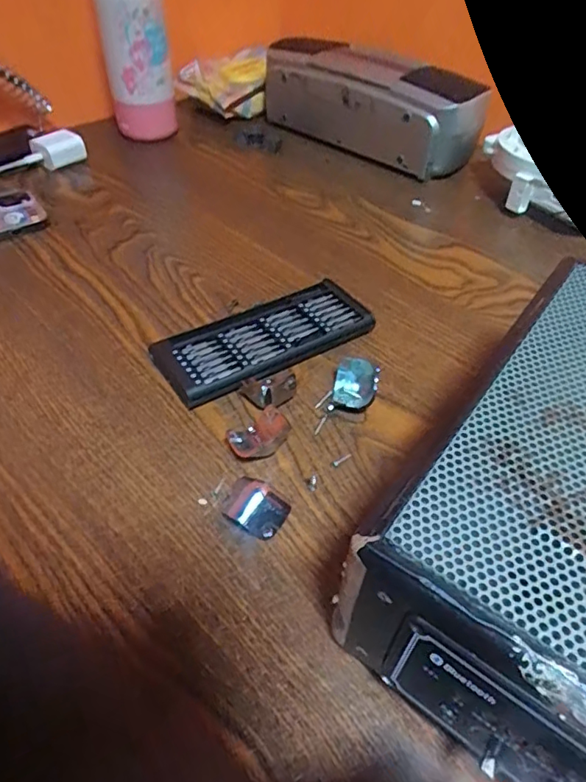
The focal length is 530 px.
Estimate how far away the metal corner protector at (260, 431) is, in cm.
32.1
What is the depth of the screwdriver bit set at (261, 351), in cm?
38.1
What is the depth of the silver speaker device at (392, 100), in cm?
59.4
